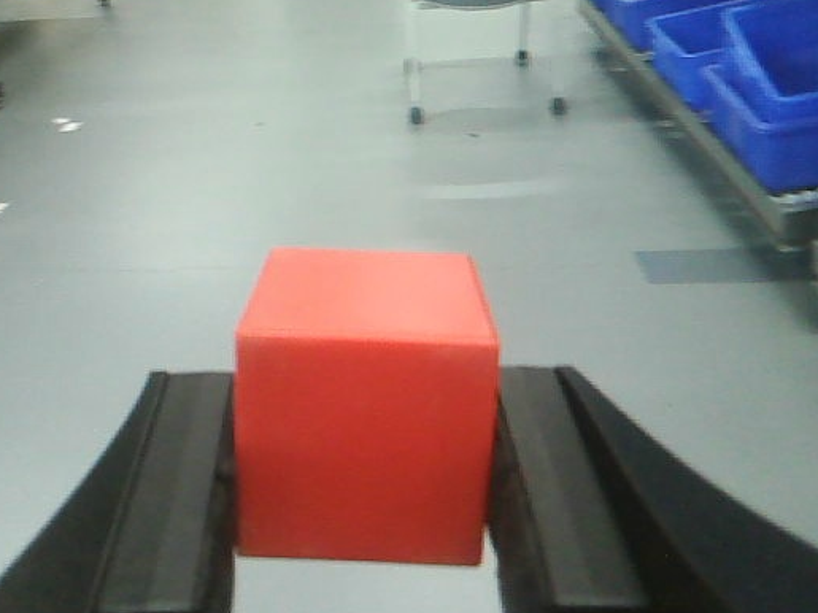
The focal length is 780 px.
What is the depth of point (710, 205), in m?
2.009
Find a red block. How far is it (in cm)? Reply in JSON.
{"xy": [366, 386], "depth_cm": 10.5}
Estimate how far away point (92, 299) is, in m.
1.839
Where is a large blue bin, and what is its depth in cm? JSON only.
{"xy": [802, 153], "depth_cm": 161.2}
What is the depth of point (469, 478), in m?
0.111
